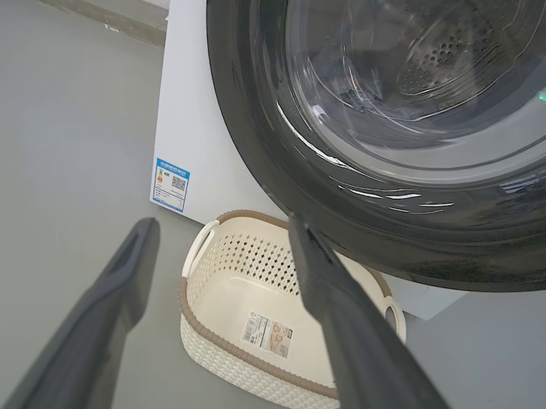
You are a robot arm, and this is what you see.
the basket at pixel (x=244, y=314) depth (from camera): 0.523 m
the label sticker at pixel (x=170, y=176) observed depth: 0.575 m
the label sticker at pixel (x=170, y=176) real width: 0.066 m
